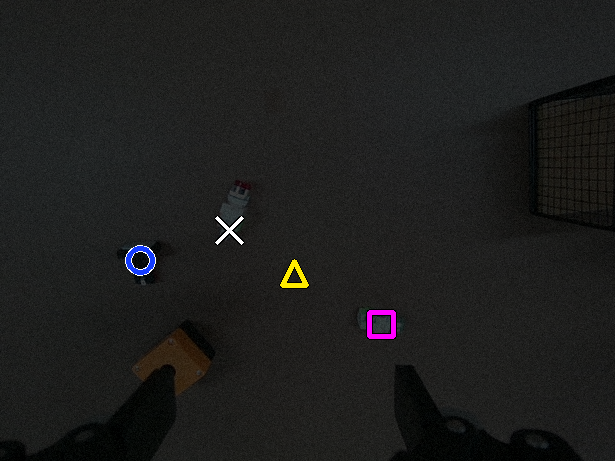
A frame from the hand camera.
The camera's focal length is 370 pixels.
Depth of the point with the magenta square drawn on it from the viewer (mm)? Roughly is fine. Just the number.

531

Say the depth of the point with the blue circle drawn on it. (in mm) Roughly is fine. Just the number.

521

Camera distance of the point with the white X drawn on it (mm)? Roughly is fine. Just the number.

509

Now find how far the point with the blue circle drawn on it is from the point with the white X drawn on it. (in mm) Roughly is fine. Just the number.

135

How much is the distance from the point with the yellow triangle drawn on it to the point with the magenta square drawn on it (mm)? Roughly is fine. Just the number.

146

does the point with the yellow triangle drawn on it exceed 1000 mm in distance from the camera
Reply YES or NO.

NO

